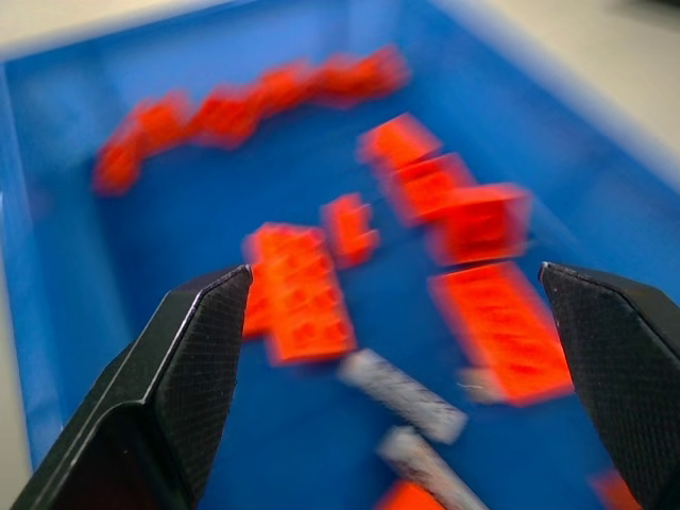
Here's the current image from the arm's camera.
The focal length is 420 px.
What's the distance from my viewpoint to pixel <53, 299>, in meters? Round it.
About 0.17 m.
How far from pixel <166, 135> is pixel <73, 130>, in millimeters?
About 55 mm.
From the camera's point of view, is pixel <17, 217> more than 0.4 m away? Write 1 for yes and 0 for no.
0
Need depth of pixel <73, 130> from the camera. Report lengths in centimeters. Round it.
About 24 cm.
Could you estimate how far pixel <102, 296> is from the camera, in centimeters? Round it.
About 17 cm.
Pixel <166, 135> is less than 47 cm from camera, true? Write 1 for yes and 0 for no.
1
